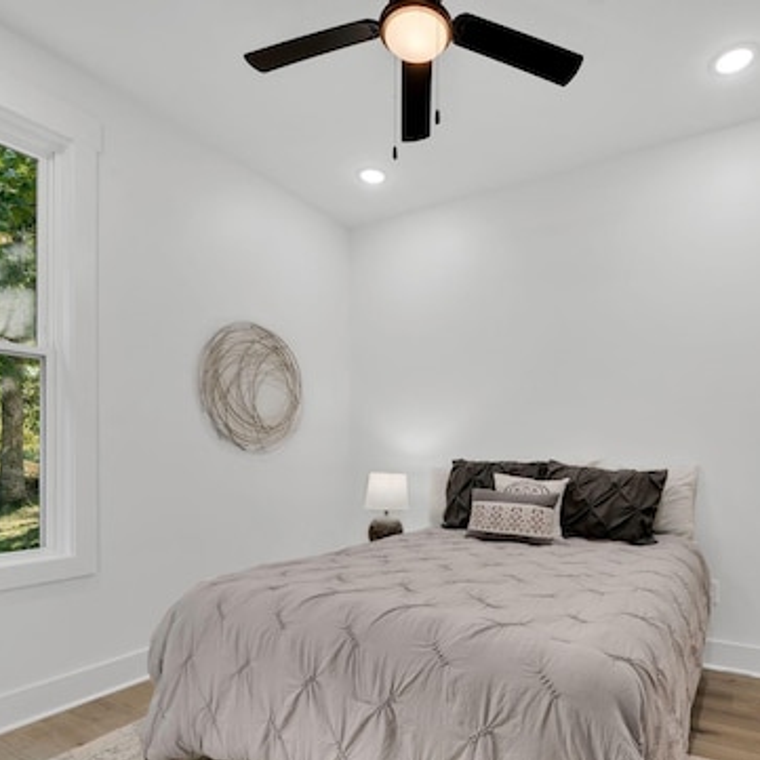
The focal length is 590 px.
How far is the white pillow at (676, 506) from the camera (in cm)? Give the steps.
Edge pixels: (679, 468), (674, 535)
Real size ≈ 34.6 cm
Apparent size = √((679 − 674)² + (535 − 468)²) = 67 px
Depth = focal length × real size ÷ apparent size = 590 × 34.6 ÷ 67 = 304.7 cm
